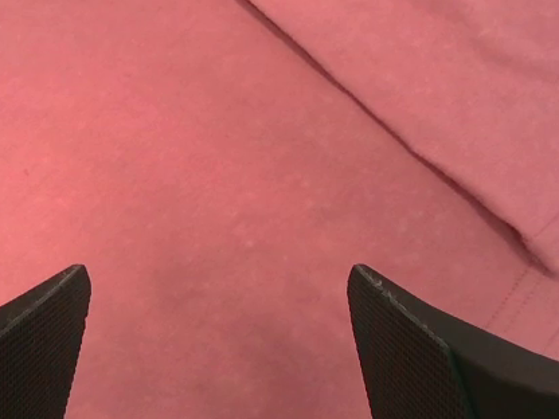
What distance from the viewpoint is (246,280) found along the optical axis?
20.1 cm

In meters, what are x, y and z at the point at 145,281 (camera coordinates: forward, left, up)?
(0.197, 0.051, -0.027)

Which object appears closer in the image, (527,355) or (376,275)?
(527,355)

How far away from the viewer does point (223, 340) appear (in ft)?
0.64

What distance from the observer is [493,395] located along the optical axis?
2.88 inches

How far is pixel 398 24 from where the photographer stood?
227mm

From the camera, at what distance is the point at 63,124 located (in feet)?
0.68

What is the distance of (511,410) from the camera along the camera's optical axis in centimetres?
6.9

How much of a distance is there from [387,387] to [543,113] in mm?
155

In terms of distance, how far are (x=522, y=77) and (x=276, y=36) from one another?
102mm

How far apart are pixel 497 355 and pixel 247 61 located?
16.3 cm

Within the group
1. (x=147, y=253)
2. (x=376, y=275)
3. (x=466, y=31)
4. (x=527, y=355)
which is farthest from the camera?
(x=466, y=31)

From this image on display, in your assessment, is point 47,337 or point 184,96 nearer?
point 47,337

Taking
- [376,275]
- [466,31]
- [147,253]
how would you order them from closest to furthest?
[376,275] < [147,253] < [466,31]

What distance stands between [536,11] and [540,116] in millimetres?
47

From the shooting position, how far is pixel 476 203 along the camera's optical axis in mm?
215

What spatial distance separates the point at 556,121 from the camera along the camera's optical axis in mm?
224

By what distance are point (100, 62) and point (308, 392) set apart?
0.509 ft

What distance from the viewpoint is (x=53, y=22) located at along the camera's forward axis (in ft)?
0.70

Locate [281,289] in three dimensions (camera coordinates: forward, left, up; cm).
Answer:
(20.1, 0.0, -3.0)

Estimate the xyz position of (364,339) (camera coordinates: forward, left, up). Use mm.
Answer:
(138, -22, -33)

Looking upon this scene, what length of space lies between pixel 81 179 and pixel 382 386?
14.0 centimetres

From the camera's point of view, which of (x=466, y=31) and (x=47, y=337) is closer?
(x=47, y=337)
